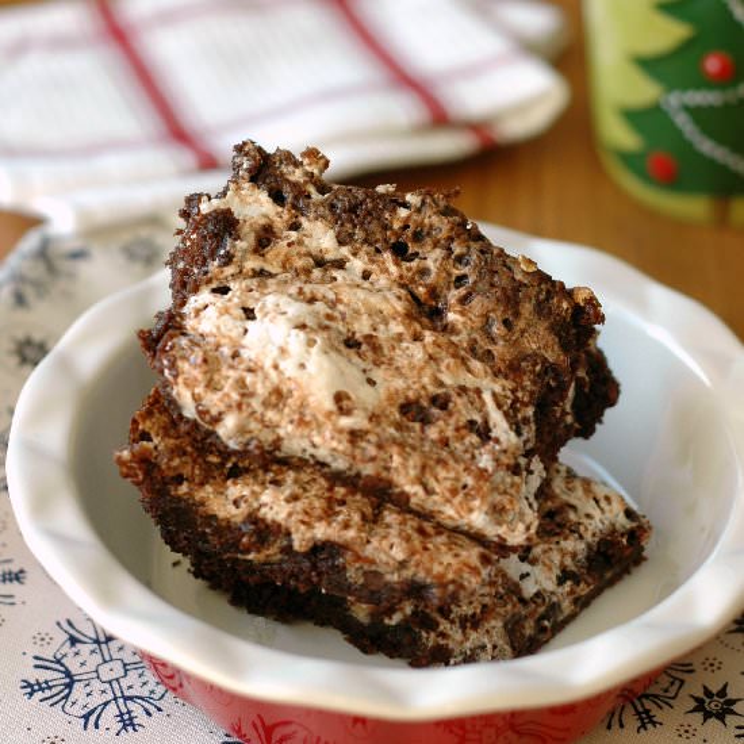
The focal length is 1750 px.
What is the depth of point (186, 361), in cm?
24.7
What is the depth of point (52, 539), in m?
0.251
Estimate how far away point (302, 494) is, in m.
0.250
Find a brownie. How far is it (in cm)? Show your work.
Pixel: (374, 547)
Endpoints: (122, 474), (605, 587)
Apparent span = sqrt((605 - 122)^2 + (587 - 474)^2) = 496 px
Real span ≈ 7.2 cm
Depth = focal length * real span / apparent span = 1750 * 7.2 / 496 = 25.4 cm
